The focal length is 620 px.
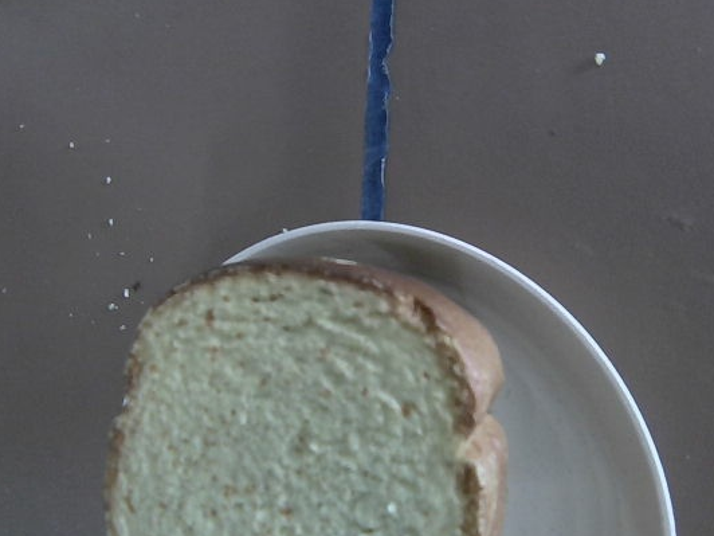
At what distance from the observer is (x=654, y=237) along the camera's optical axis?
0.203 m

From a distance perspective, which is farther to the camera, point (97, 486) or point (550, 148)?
point (97, 486)

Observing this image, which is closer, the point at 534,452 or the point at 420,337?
the point at 420,337

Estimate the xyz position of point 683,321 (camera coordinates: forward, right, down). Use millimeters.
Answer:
(198, 107, 18)

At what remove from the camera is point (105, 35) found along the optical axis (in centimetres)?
29.5

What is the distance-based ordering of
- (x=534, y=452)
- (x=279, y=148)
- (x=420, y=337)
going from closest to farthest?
(x=420, y=337) < (x=534, y=452) < (x=279, y=148)

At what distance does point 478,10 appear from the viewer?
0.228 m

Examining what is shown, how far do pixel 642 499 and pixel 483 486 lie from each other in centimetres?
9.6

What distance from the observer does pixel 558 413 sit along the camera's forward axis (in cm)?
20.5

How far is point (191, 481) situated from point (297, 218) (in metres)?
0.131

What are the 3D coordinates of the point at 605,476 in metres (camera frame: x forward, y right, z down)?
(0.196, 0.080, 0.067)

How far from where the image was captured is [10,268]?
1.028 feet

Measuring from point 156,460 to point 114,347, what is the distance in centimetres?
15.4

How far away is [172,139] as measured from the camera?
0.913 feet

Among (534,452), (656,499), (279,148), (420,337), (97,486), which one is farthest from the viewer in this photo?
(97,486)

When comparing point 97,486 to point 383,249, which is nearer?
point 383,249

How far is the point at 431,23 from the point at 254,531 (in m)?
0.187

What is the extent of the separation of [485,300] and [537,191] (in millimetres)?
43

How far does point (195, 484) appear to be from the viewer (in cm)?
14.1

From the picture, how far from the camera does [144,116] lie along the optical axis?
28.5 cm

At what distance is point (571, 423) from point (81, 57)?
10.62 inches

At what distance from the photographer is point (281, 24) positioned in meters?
0.260

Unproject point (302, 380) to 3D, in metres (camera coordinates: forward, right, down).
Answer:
(0.135, -0.012, 0.025)
